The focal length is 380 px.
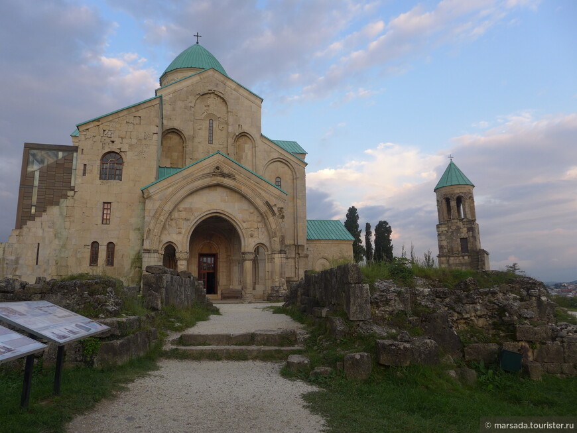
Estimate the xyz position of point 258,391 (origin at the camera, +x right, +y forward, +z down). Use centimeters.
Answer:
(-42, 540, 247)

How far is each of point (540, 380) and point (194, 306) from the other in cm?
995

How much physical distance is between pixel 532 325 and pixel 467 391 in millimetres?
2166

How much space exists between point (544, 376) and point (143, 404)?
603 centimetres

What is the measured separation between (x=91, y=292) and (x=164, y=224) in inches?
482

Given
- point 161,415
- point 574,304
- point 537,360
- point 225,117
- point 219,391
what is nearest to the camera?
point 161,415

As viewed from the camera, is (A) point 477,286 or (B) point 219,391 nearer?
(B) point 219,391

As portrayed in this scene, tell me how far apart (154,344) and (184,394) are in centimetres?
267

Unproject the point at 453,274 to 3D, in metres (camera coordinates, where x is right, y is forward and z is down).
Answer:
(3.35, 7.79, 1.17)

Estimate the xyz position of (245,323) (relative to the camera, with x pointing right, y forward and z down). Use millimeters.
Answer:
(-1199, 10742, 2993)

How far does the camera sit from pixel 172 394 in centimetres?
517

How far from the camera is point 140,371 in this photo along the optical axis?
6.03m

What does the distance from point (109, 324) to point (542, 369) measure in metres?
7.04

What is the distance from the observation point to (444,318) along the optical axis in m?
6.72

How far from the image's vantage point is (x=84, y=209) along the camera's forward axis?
19.4 m

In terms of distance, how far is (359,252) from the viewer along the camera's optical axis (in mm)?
34906

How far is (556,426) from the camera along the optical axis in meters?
4.52

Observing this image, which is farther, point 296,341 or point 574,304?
point 574,304

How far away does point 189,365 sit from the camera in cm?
692

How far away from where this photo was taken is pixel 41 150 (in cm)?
1989

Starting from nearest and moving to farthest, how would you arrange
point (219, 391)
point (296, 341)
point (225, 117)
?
point (219, 391), point (296, 341), point (225, 117)

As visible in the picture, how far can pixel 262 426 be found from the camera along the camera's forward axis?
4.18 metres
